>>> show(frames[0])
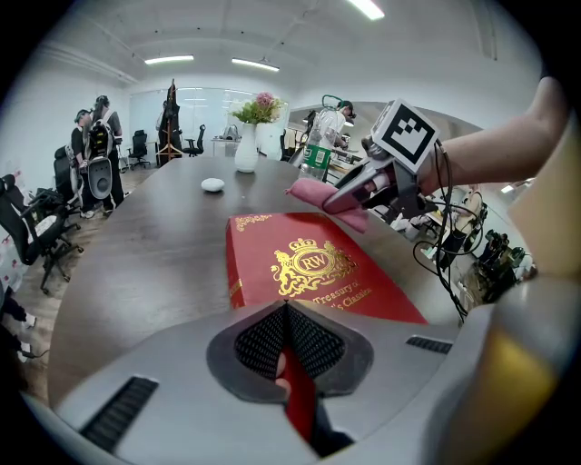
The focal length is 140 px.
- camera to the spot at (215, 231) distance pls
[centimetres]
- 22.7 cm
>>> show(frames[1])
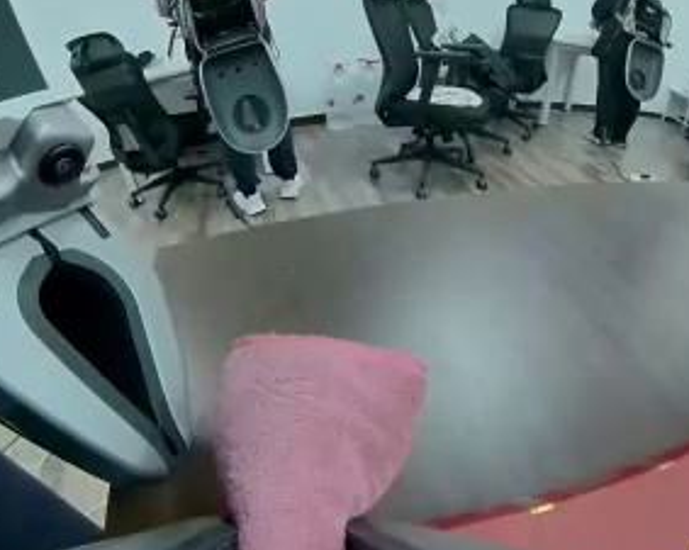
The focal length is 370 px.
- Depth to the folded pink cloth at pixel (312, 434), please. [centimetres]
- 10.0 cm
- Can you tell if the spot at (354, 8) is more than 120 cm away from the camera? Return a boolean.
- true
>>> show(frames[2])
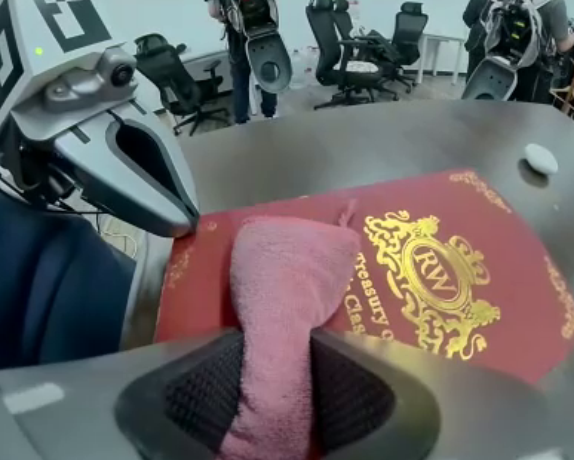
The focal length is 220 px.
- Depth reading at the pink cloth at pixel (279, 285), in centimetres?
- 10.7 cm
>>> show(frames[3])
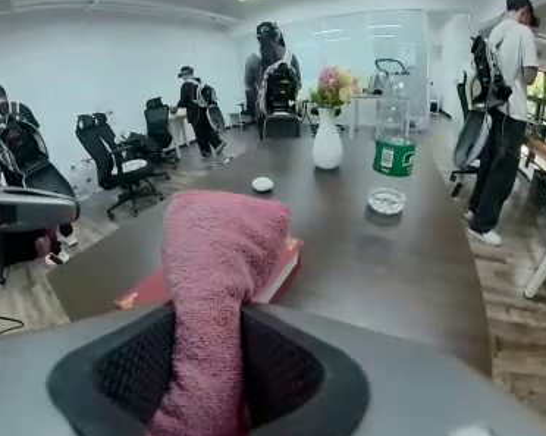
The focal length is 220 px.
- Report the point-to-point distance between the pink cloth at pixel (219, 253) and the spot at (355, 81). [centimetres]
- 66.6 cm
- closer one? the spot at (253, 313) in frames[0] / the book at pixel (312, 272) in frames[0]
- the spot at (253, 313) in frames[0]
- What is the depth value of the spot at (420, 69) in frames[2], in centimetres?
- 253.6 cm
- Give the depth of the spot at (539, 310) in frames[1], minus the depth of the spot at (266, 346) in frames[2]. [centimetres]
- 15.0 cm
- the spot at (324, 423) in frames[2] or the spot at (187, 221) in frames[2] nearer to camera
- the spot at (324, 423) in frames[2]
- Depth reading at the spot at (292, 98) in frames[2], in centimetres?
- 239.4 cm
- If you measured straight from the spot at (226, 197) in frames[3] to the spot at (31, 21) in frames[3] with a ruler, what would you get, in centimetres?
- 395.3 cm
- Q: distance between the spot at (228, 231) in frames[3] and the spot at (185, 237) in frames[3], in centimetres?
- 2.2 cm
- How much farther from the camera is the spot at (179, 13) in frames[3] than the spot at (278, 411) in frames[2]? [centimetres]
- 280.9 cm
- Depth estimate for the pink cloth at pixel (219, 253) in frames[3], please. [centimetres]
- 10.4 cm
